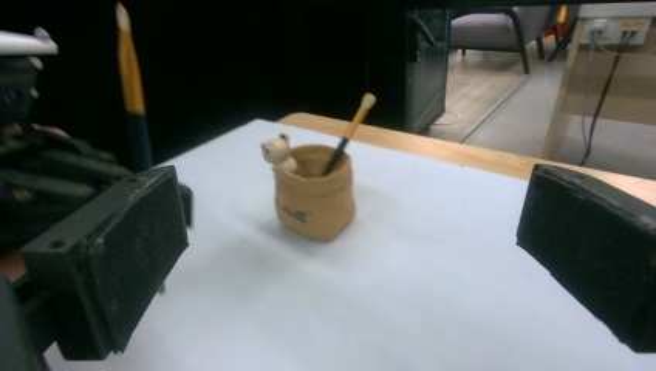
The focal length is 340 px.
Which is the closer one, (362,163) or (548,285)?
(548,285)

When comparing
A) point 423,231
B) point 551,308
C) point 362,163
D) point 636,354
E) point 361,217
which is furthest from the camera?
point 362,163

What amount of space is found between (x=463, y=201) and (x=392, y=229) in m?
0.092

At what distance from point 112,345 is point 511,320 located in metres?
0.266

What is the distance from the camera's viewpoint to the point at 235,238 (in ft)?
1.193

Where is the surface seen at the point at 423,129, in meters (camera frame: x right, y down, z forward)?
(0.546, -0.322, 1.925)

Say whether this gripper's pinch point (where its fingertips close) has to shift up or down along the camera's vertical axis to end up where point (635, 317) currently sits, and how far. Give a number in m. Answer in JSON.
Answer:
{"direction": "down", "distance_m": 0.018}

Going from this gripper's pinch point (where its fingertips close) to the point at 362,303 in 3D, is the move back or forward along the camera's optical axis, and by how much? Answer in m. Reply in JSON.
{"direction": "forward", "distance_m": 0.164}

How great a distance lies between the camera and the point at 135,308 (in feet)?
0.221

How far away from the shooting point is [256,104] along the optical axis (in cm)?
145.7

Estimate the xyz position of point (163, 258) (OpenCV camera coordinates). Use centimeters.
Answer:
(-3.8, 1.7, 7.7)

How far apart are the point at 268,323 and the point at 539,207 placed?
23.7 centimetres

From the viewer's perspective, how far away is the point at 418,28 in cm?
146.0

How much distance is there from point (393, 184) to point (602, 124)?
217.5 centimetres

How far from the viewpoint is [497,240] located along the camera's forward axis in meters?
0.319

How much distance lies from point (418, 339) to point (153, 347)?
205 mm

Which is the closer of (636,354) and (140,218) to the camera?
(140,218)

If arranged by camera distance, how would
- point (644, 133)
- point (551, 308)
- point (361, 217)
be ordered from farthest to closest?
point (644, 133), point (361, 217), point (551, 308)

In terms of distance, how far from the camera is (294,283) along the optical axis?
0.991 ft

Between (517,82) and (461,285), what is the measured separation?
2.980 m

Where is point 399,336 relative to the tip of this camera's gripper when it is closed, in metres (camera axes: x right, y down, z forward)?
(0.045, 0.105, 0.136)

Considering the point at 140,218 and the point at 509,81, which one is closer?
the point at 140,218

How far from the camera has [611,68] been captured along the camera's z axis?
1166 mm

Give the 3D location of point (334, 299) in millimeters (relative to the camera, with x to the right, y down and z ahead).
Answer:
(6, 96, 283)

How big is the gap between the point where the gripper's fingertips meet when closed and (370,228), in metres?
0.247

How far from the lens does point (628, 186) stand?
39.4 centimetres

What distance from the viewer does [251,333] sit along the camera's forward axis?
0.865 ft
